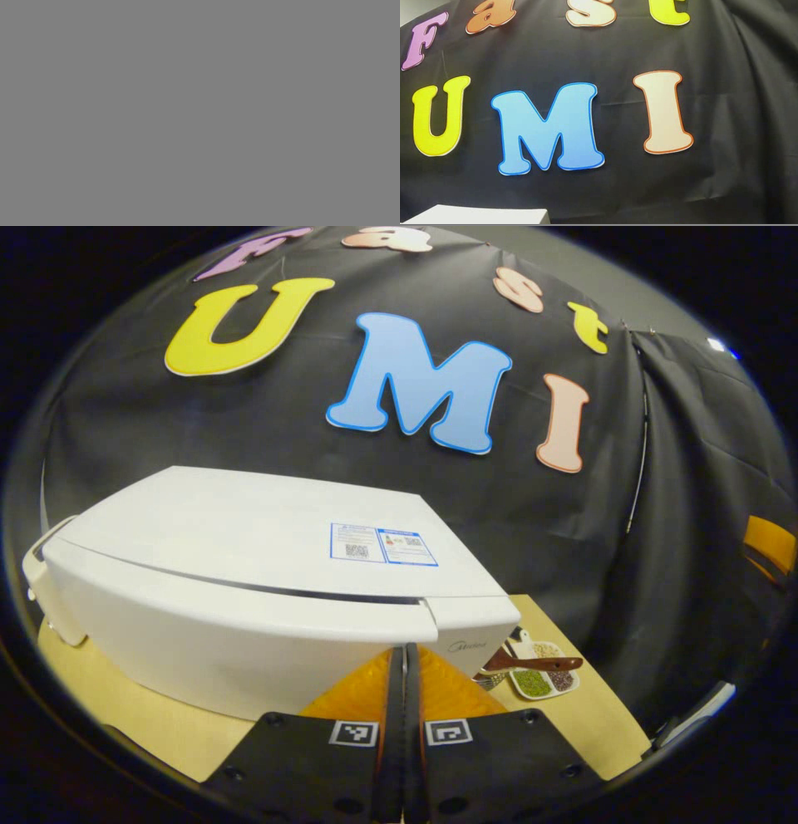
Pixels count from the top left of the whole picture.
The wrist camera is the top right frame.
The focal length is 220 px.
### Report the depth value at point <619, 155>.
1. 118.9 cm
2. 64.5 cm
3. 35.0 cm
2. 64.5 cm

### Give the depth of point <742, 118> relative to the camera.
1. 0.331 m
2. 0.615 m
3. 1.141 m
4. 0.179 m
2. 0.615 m

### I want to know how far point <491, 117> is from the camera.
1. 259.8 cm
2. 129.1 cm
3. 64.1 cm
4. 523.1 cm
3. 64.1 cm

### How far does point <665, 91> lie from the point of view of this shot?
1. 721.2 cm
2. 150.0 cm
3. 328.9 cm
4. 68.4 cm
4. 68.4 cm

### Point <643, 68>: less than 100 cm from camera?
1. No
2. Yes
2. Yes

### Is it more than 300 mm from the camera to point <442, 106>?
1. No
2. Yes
2. Yes

